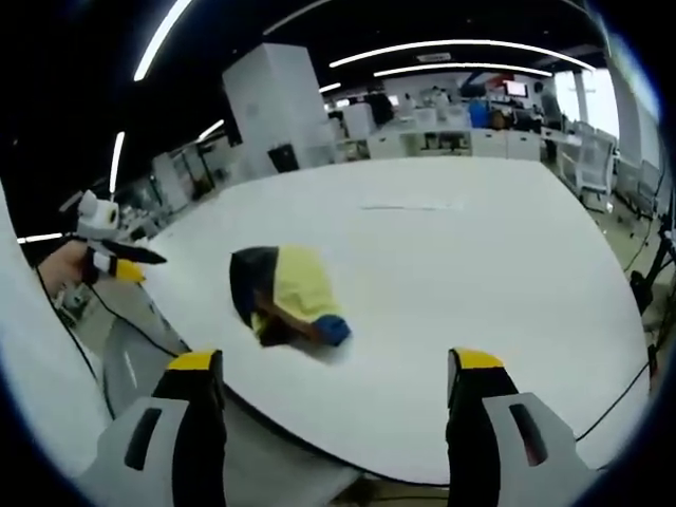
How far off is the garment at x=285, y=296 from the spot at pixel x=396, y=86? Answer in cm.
Estimated: 732.5 centimetres.
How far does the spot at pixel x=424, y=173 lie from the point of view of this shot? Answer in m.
Estimated at 0.792 metres.
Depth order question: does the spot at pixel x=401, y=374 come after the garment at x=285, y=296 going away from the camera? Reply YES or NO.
NO
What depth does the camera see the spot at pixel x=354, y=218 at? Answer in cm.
Close to 61.8 centimetres.
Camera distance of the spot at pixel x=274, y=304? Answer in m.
It's 0.337 metres away.
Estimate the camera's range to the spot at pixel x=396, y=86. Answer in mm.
Estimated at 5175 millimetres.
